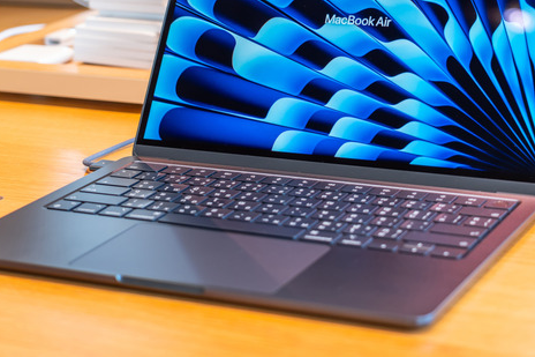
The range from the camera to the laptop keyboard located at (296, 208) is 81.8 centimetres.
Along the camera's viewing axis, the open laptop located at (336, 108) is 90.5 centimetres out.
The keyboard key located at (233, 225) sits 79.7 centimetres from the camera.
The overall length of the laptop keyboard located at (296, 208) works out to 27.0 centimetres.
